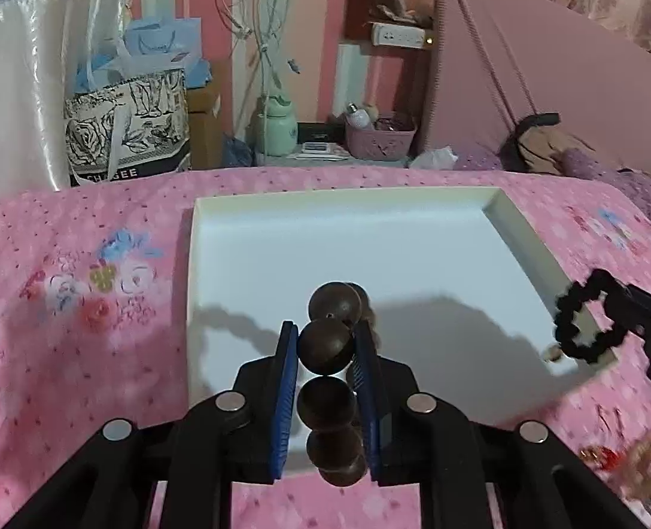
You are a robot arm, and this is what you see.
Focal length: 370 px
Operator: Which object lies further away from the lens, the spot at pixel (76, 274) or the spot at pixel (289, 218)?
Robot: the spot at pixel (289, 218)
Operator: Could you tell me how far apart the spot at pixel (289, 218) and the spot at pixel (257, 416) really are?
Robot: 286 mm
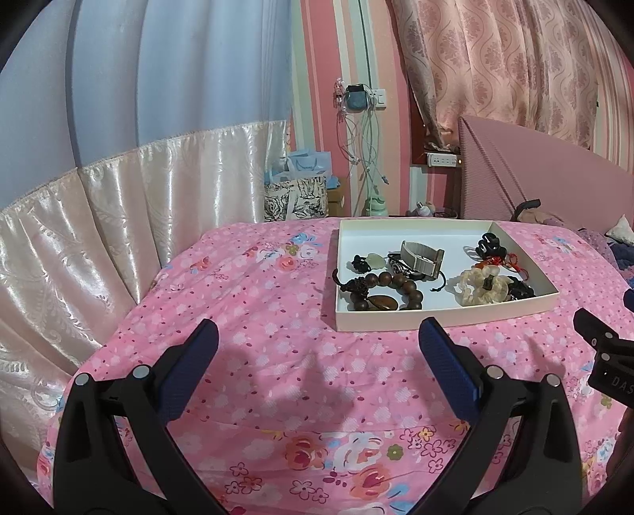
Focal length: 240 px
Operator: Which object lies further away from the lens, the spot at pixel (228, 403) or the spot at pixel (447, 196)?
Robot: the spot at pixel (447, 196)
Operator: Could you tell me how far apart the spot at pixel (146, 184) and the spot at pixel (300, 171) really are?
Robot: 738 mm
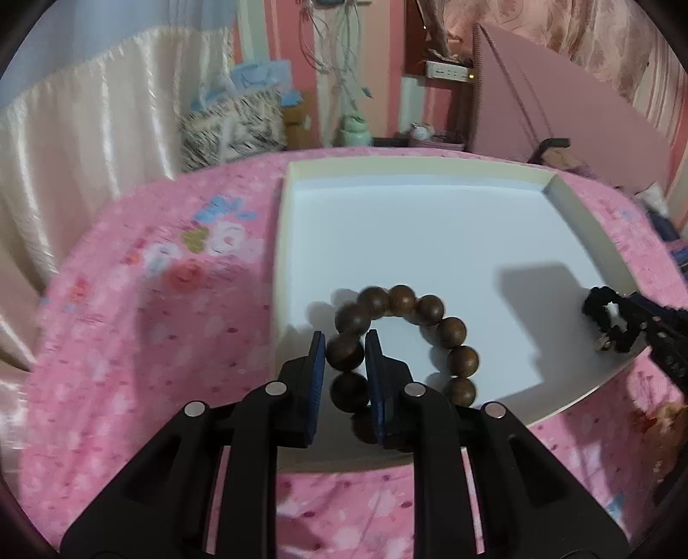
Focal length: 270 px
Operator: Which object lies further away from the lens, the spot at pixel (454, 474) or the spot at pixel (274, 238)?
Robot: the spot at pixel (274, 238)
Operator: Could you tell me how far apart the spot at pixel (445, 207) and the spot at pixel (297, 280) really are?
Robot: 155 mm
